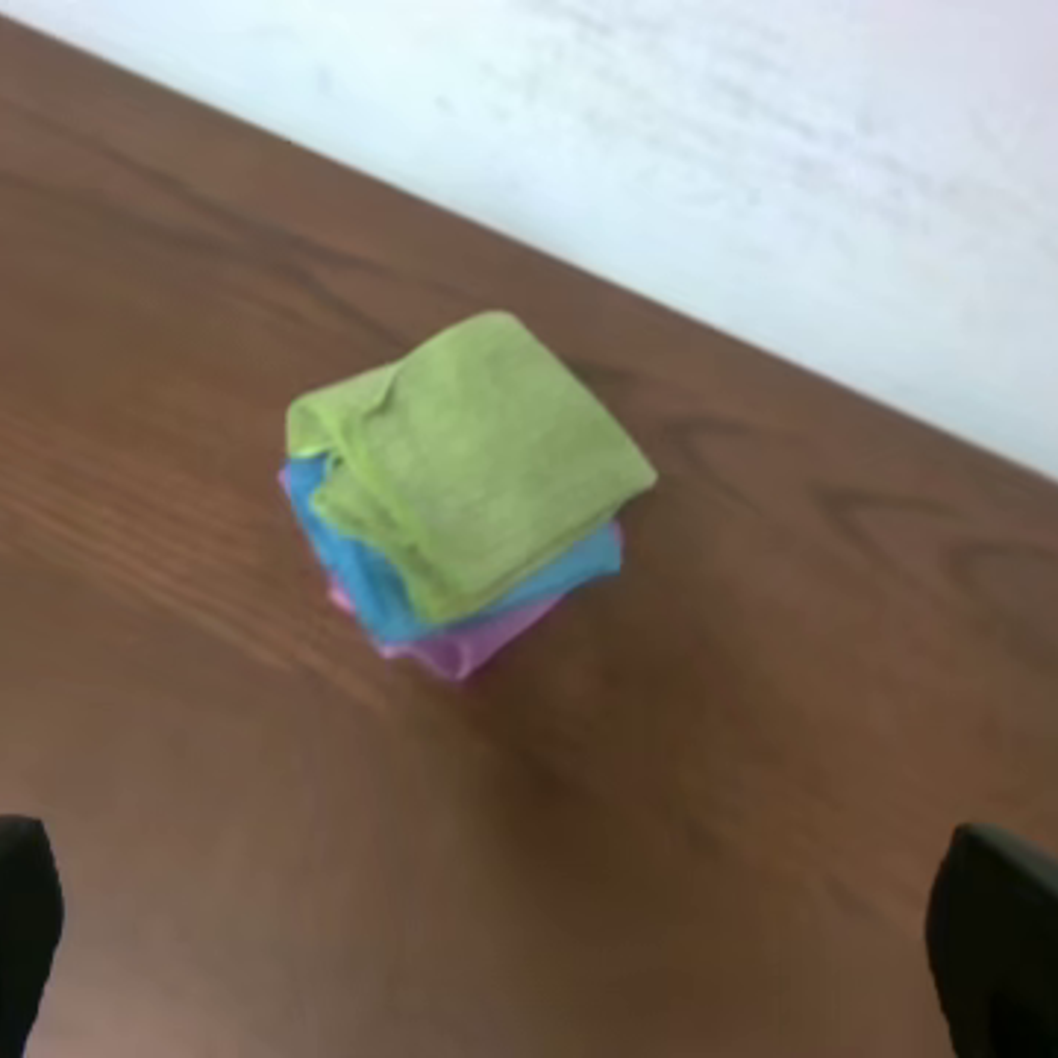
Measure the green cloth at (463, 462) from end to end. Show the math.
Physical size ≈ 12.0 cm
Endpoints: (395, 366), (537, 564)
Apparent size = √((537 − 395)² + (564 − 366)²) = 244 px
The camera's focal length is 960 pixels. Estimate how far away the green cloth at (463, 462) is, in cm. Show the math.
Distance from the camera = focal length × physical size ÷ apparent size = 960 × 12.0 ÷ 244 = 47.2 cm
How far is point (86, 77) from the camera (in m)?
0.646
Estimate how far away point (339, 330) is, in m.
0.598
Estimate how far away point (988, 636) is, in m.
0.608
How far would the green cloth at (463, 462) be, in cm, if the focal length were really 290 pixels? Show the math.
Distance from the camera = focal length × physical size ÷ apparent size = 290 × 12.0 ÷ 244 = 14.3 cm
